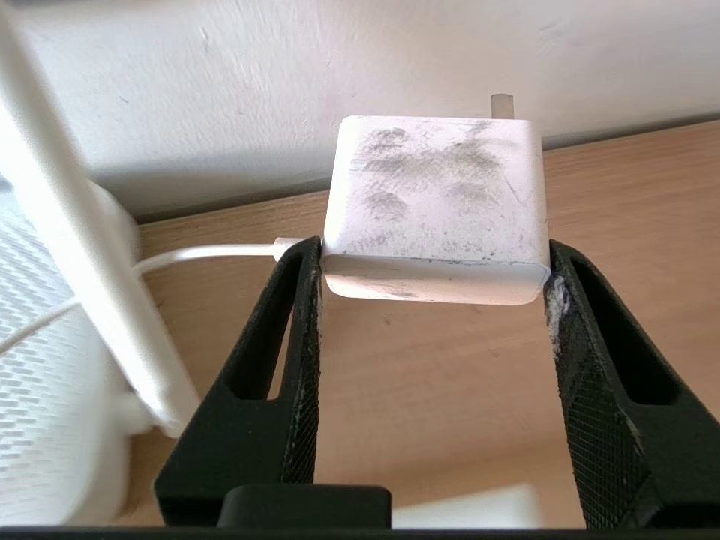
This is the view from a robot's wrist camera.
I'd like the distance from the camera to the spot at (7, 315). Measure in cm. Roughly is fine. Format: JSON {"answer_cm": 21}
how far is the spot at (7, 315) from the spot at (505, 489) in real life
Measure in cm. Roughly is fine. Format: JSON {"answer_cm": 22}
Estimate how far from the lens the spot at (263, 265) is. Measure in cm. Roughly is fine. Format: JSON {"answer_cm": 25}
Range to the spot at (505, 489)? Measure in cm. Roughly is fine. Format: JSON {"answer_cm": 19}
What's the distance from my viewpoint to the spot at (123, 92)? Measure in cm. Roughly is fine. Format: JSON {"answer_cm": 20}
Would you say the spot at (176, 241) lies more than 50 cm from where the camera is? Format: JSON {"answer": false}
